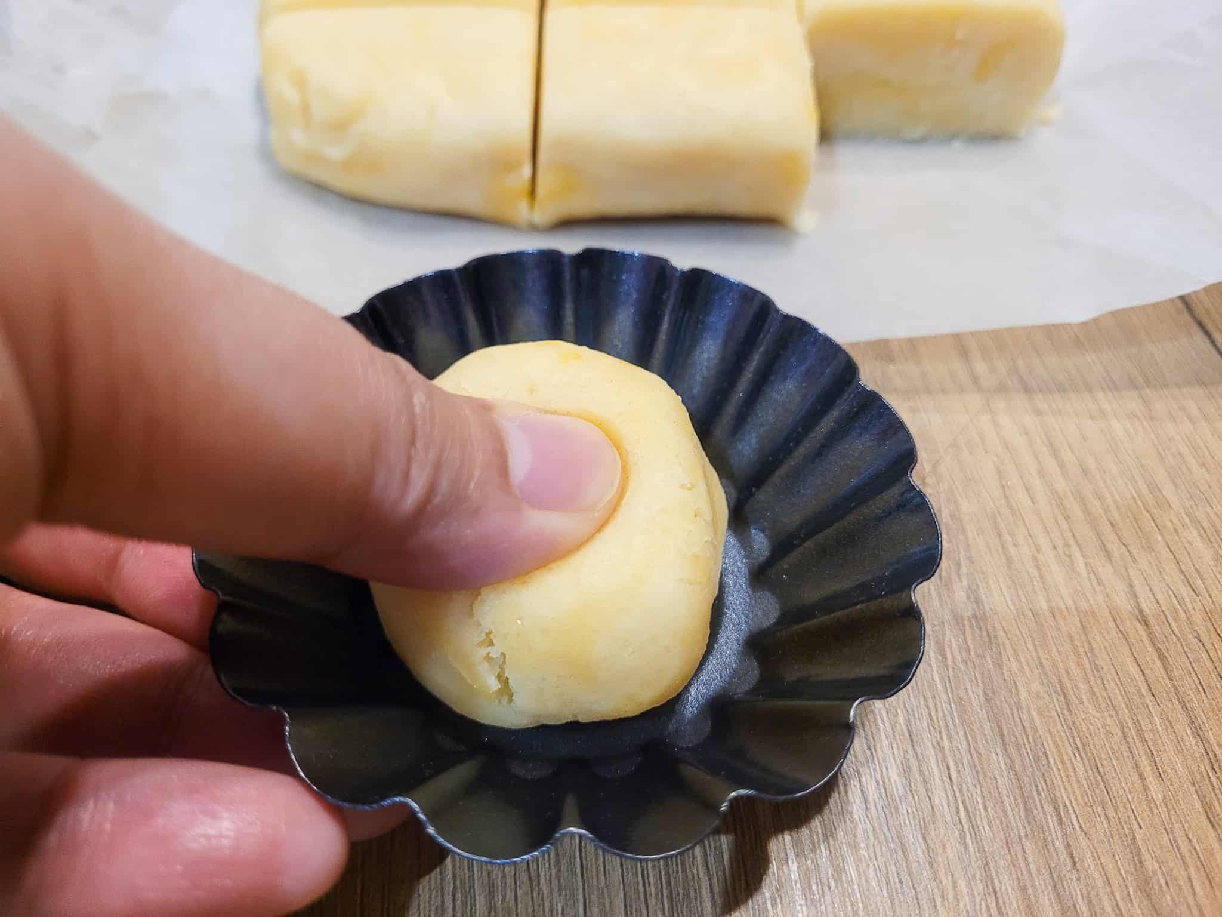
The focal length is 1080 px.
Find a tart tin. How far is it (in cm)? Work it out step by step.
Position in the image: (769, 598)
Opposite edges: (298, 769), (897, 421)
Span in the image = √((897 - 298)² + (769 - 421)²) = 693 px
Physical span ≈ 7.8 cm
Distance = focal length · physical span / span in the image = 1080 · 7.8 / 693 = 12.2 cm
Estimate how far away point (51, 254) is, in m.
0.07
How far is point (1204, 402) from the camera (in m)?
0.16
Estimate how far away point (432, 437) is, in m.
0.10
